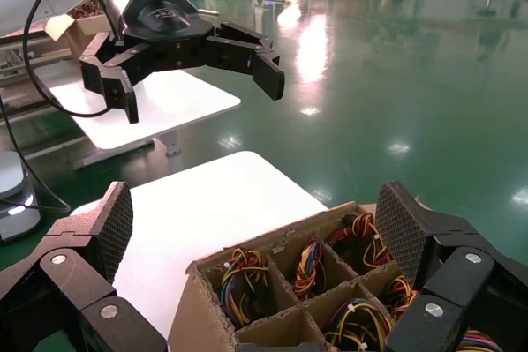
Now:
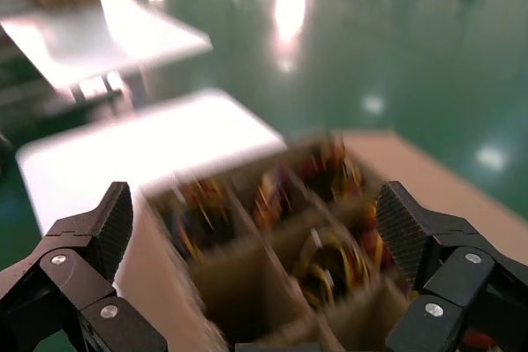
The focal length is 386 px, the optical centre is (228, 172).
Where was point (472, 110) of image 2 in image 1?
[501, 154]
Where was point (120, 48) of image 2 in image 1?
[157, 108]
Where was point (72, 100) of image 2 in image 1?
[108, 151]
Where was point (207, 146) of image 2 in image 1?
[241, 203]
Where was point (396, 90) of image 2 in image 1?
[422, 135]
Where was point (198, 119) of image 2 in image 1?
[231, 177]
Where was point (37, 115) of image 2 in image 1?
[76, 166]
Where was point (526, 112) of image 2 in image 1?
out of view
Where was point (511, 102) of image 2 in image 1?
out of view
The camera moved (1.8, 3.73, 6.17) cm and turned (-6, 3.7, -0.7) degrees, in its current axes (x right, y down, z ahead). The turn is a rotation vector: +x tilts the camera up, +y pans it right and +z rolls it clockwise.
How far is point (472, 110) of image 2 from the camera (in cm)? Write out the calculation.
In image 1: (501, 154)
Lens distortion: small
Corrected for the turn = (501, 154) rotated by (6, -3.7, 0.7) degrees = (468, 118)
Disparity in y = 118 - 110 = 8 px, too small to triangulate
Estimated depth: about 210.5 cm
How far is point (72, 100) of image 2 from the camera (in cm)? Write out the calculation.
In image 1: (108, 151)
Lens distortion: small
Corrected for the turn = (108, 151) rotated by (6, -3.7, 0.7) degrees = (79, 107)
Disparity in x = 79 - 72 = 7 px, too small to triangulate
Estimated depth: about 229.3 cm
